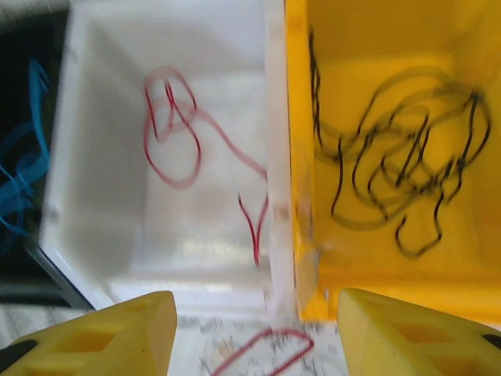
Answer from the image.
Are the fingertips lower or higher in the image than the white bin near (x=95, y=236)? lower
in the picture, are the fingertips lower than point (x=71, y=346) no
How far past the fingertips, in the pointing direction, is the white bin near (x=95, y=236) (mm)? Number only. 73
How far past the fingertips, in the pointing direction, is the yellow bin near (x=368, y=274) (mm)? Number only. 78
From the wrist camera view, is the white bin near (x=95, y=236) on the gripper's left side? yes
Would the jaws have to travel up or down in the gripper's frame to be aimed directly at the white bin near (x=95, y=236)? down
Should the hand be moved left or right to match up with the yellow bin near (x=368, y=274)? right
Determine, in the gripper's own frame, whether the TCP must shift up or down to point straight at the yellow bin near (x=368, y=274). down
